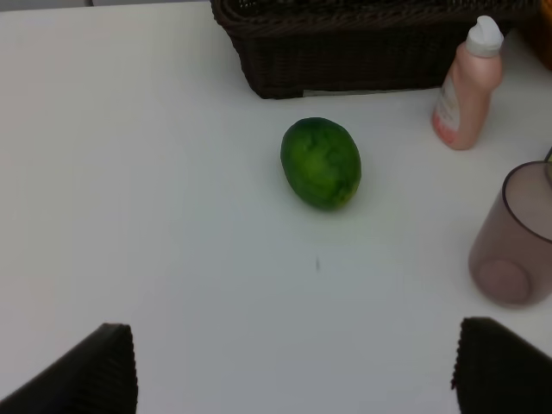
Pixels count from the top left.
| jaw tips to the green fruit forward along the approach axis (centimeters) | 29.9 |
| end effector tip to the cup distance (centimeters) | 25.7 |
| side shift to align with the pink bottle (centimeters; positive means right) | +15.5 |
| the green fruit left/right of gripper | right |
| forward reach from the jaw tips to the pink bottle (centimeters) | 34.1 |
